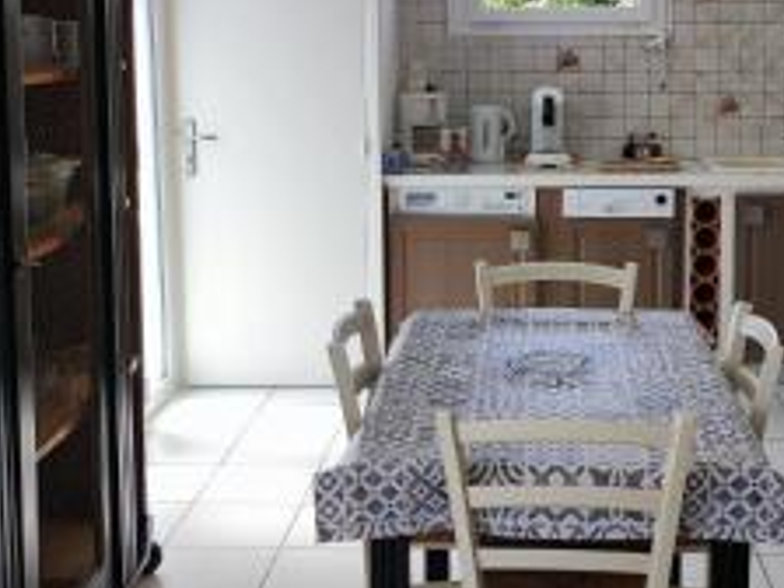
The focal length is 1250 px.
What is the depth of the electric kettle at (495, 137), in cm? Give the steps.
Opposite edges: (493, 103), (493, 164)
Physical size ≈ 24.5 cm
Size in the image = 164 − 103 = 61 px
Depth = focal length × physical size ÷ size in the image = 1250 × 24.5 ÷ 61 = 502.0 cm
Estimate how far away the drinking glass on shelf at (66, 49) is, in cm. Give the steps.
Opposite edges: (66, 20), (66, 72)
Physical size ≈ 11.2 cm
Size in the image = 72 − 20 = 52 px
Depth = focal length × physical size ÷ size in the image = 1250 × 11.2 ÷ 52 = 269.2 cm
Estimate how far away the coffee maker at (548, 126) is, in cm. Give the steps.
Opposite edges: (548, 85), (548, 168)
Physical size ≈ 33.7 cm
Size in the image = 168 − 85 = 83 px
Depth = focal length × physical size ÷ size in the image = 1250 × 33.7 ÷ 83 = 507.5 cm
